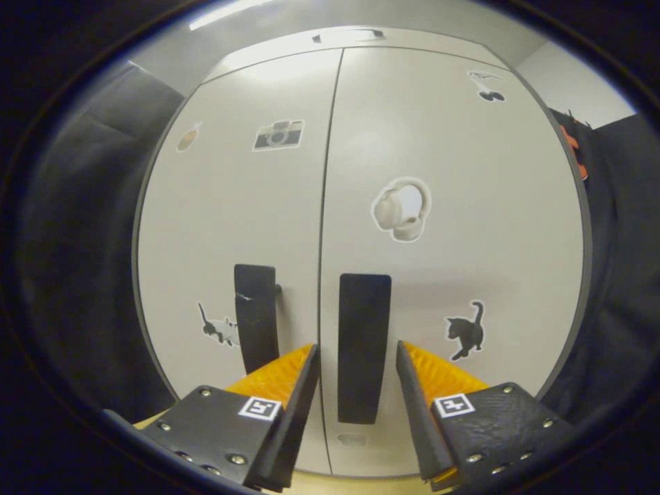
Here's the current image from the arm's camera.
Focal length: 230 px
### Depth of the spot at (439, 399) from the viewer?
6.1 cm

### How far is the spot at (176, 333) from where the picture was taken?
19.8 cm

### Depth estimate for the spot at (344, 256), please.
16.2 cm

